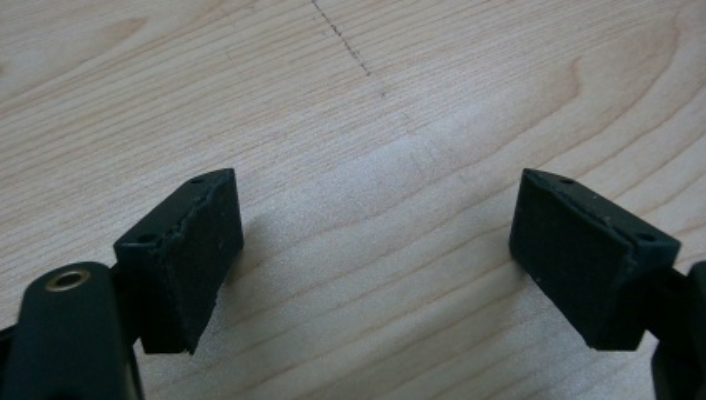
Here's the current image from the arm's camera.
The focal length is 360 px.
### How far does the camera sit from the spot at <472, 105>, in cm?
12.5 cm

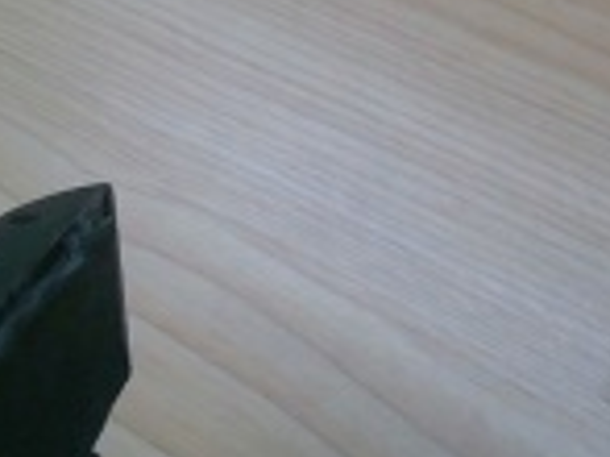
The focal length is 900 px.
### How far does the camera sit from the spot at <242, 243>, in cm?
19.2 cm

